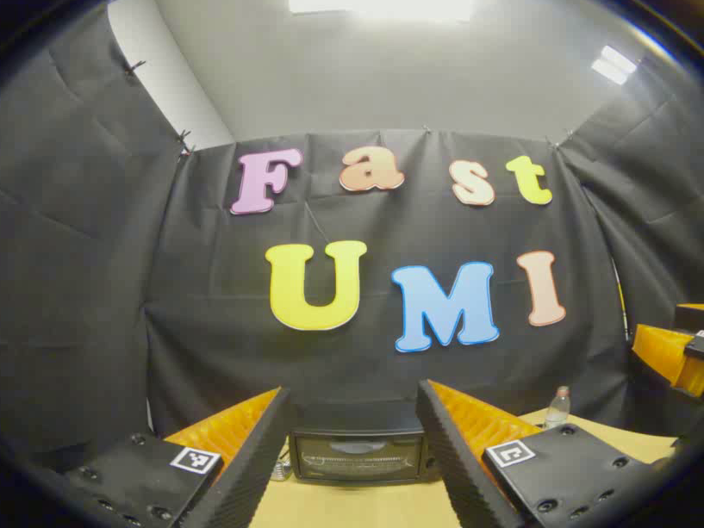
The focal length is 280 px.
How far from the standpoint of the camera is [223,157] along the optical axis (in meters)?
1.176

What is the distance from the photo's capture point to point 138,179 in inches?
32.78

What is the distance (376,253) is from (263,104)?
2284 millimetres

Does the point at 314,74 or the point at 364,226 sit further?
the point at 314,74

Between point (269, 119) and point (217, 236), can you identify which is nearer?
point (217, 236)

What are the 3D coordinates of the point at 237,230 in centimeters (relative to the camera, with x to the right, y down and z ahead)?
(-44.8, -15.0, 100.6)

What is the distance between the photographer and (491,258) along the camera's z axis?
3.033ft

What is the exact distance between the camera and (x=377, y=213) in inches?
39.73

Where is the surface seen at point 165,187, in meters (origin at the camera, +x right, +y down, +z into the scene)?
(-0.864, -0.409, 1.026)

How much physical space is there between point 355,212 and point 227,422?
97.0 centimetres

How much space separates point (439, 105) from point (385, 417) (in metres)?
2.658

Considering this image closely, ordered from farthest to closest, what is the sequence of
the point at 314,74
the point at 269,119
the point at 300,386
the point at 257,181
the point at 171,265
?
1. the point at 269,119
2. the point at 314,74
3. the point at 257,181
4. the point at 171,265
5. the point at 300,386

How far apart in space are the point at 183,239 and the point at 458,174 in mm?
1201

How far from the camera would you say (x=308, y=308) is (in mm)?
872

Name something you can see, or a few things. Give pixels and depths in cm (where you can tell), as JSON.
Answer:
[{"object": "oven", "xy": [358, 456], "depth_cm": 46.2}, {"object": "table", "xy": [345, 522]}]

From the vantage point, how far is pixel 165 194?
3.368 ft

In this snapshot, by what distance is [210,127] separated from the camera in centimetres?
202.4

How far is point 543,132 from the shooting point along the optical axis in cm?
203.4
